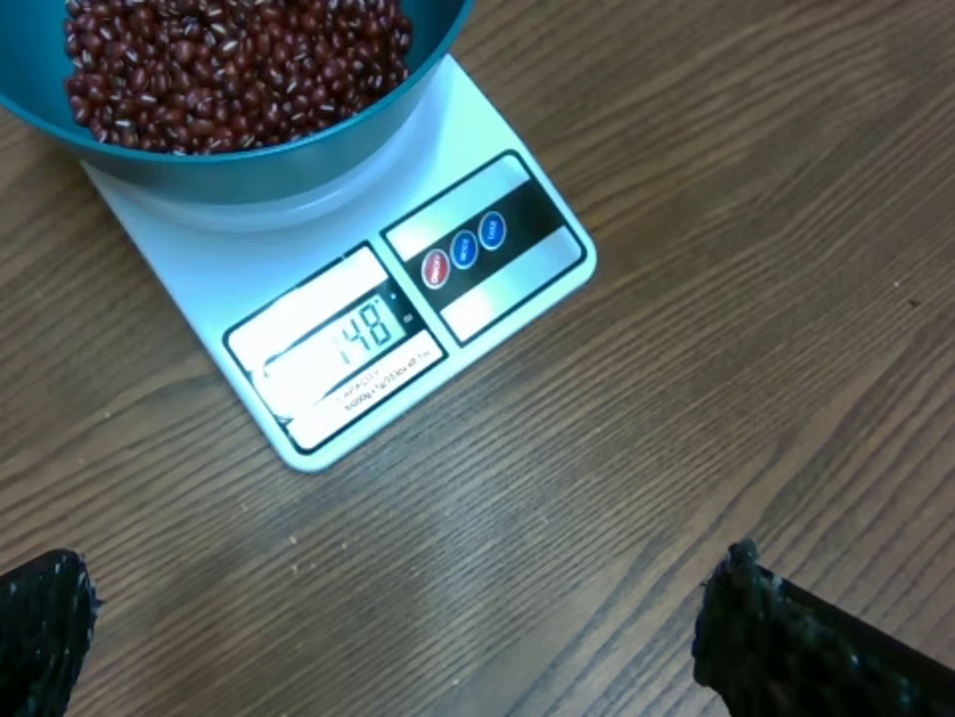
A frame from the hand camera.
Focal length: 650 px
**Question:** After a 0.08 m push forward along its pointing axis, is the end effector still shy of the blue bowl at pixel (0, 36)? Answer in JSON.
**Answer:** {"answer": true}

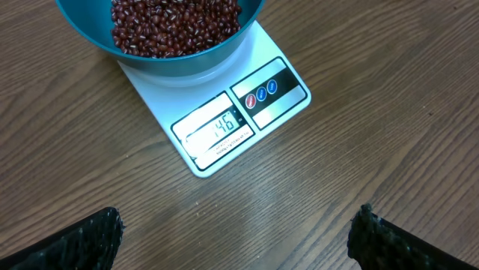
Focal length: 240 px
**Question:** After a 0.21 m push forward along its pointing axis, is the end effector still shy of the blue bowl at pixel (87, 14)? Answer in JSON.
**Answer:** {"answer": false}

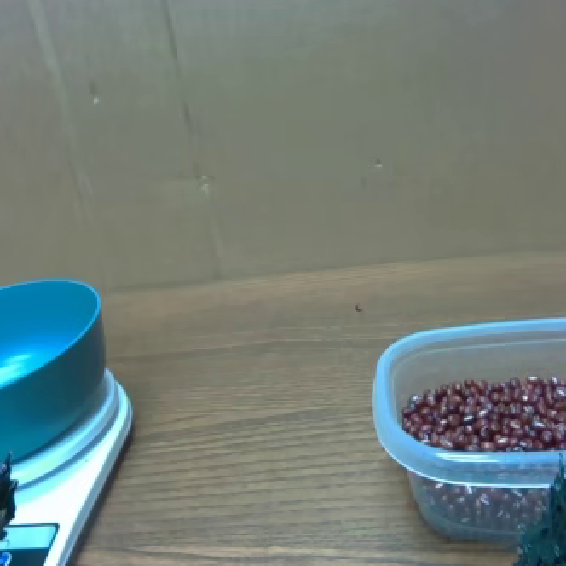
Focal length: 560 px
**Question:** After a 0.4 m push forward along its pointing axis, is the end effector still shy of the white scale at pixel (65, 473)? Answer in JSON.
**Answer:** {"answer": false}

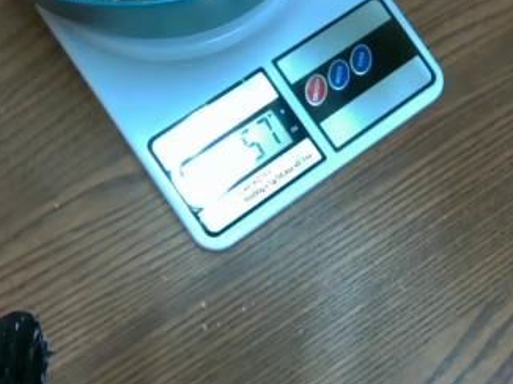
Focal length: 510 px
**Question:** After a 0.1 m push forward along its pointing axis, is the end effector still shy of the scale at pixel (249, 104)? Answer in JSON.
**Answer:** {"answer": true}

